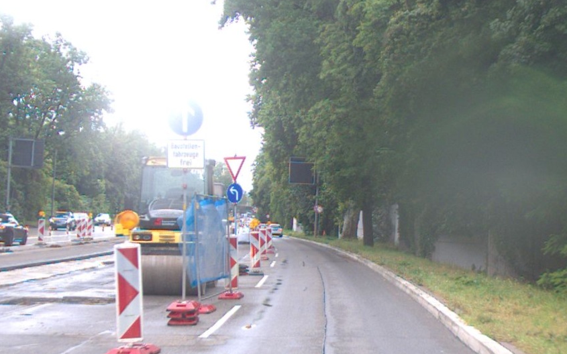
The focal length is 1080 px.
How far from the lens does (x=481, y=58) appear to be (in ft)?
101

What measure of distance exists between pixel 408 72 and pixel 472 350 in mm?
27884

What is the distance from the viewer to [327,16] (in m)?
64.4

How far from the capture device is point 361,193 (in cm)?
6607

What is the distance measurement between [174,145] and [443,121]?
18.0 metres

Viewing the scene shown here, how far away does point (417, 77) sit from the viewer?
3315cm

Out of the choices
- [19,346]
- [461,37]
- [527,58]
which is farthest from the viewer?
[461,37]

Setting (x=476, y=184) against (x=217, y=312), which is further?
(x=476, y=184)

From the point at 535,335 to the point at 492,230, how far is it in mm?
22901

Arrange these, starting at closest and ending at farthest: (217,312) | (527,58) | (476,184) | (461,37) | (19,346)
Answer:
(19,346)
(217,312)
(527,58)
(476,184)
(461,37)

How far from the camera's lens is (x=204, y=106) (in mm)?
16951

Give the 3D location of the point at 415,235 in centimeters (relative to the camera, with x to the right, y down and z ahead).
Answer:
(653, 277, 5348)

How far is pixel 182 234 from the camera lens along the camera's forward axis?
2333 cm

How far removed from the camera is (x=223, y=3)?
2570 inches

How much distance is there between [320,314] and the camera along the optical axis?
18.1 metres

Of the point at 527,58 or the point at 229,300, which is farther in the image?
the point at 527,58

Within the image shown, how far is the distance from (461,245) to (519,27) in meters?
16.5

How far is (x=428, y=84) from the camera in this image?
32.9 meters

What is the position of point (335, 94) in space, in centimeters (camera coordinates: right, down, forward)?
(319, -487, 6697)

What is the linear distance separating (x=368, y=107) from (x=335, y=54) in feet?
13.9

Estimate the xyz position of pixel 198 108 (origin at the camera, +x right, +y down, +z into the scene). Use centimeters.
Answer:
(-129, -100, 1696)

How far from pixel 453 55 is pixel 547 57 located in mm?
3696
